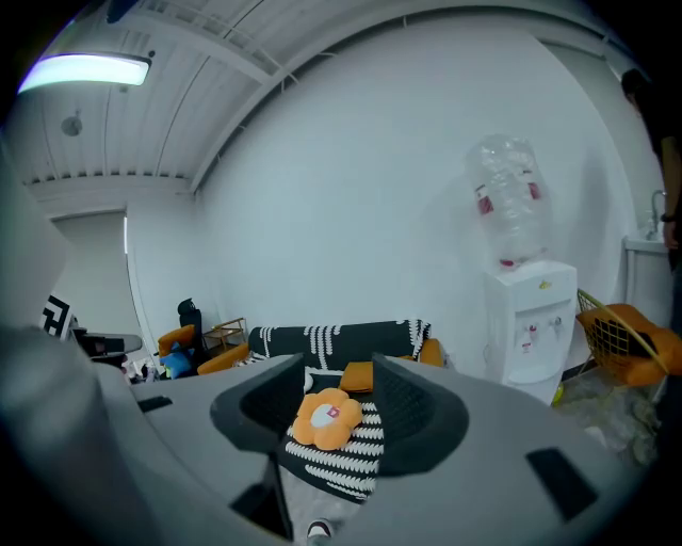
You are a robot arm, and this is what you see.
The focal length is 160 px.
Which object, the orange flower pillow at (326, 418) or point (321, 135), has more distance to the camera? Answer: Point (321, 135)
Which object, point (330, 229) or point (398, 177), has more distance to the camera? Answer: Point (330, 229)
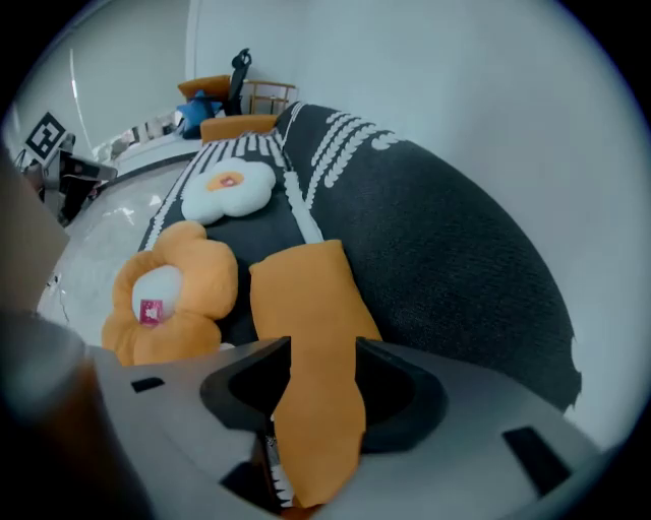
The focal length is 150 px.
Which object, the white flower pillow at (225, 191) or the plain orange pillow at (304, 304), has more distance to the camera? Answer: The white flower pillow
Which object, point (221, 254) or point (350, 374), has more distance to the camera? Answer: Point (221, 254)
